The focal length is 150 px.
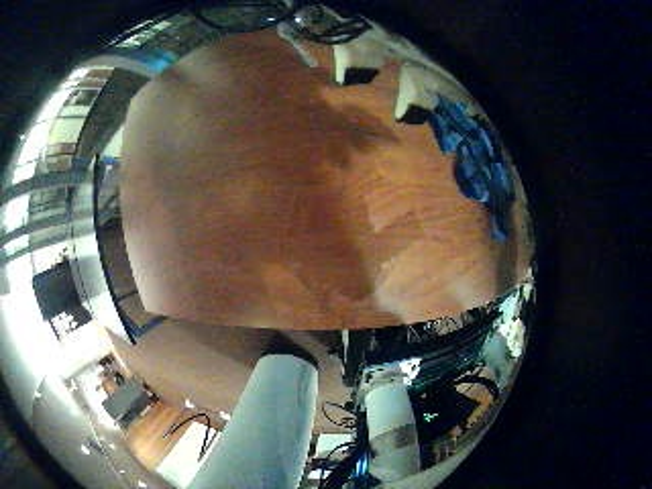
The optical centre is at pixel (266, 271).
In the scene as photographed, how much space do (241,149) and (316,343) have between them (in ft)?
3.85

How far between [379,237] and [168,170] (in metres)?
0.29

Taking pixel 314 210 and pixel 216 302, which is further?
pixel 216 302

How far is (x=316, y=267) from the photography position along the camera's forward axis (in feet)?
0.53

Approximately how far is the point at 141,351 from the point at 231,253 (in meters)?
3.47

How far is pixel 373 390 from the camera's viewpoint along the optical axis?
214mm

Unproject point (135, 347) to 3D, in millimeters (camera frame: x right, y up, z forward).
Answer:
(-2623, -1550, 2272)

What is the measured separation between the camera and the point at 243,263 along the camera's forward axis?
0.18m

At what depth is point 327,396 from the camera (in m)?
1.18

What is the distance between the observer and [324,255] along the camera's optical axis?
0.15 meters

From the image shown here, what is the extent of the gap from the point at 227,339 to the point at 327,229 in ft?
4.47

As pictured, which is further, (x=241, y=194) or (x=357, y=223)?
(x=241, y=194)

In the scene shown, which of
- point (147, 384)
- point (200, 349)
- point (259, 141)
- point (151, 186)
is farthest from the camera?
point (147, 384)

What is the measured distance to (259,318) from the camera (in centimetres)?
20.2

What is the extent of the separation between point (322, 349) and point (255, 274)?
110.8 centimetres

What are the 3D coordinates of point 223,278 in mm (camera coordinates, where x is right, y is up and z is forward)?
(-56, -9, 201)

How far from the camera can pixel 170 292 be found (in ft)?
0.80

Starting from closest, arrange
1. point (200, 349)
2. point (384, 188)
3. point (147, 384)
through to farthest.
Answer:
point (384, 188) → point (200, 349) → point (147, 384)

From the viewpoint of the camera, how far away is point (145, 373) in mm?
2720

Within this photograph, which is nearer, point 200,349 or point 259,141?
point 259,141

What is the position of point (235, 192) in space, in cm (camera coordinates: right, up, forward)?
(-3.4, 9.1, 16.3)

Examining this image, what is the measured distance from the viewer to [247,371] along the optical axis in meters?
1.34

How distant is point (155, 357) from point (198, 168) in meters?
3.01
